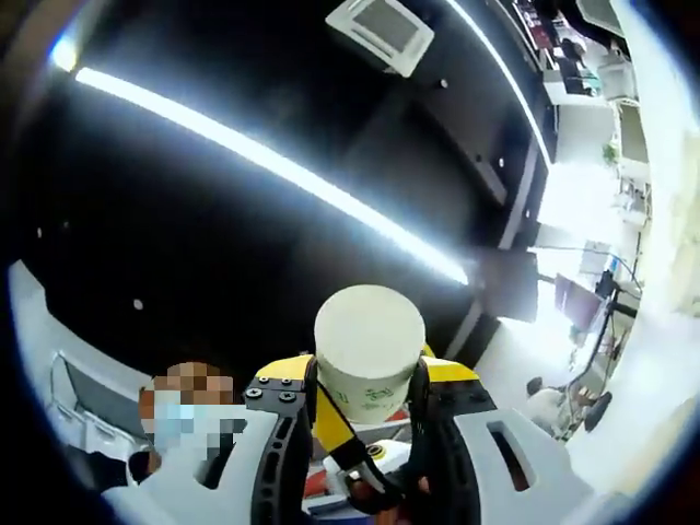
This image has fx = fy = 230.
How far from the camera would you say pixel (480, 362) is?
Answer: 404cm
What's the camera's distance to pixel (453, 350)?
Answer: 371cm
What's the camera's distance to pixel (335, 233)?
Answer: 218cm
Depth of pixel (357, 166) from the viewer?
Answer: 202cm
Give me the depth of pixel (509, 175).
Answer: 342cm
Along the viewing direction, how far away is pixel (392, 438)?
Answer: 188cm
